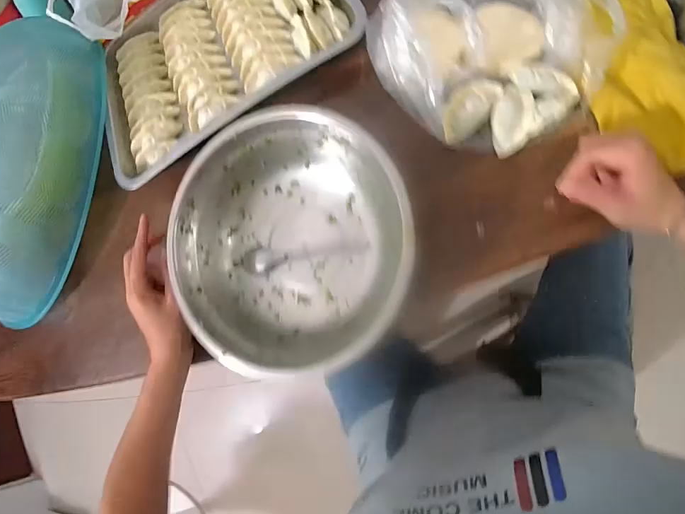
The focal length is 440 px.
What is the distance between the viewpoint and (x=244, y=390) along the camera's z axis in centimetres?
124.8

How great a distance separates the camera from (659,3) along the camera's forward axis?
1.046 ft

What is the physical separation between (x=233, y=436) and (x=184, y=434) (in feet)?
0.53

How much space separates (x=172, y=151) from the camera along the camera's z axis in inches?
18.58

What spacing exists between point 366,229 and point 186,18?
14.70 inches

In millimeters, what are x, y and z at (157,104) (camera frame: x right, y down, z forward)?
(-243, -184, 494)

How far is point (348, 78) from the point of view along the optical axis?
0.43 metres

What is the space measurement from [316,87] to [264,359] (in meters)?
0.28

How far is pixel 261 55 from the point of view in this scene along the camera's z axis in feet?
1.44

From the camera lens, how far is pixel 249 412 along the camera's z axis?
4.153ft

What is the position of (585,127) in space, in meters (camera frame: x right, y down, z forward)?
(0.225, -0.118, 0.347)

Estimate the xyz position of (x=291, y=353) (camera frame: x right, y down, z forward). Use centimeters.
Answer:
(-4.8, 8.7, 38.6)

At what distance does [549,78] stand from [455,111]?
0.10 metres

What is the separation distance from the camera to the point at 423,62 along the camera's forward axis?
32.6cm

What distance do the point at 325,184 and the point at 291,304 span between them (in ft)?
0.41

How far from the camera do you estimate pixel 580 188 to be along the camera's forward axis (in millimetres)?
299

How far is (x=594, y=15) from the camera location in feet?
0.90

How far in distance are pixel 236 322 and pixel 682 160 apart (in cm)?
46.8
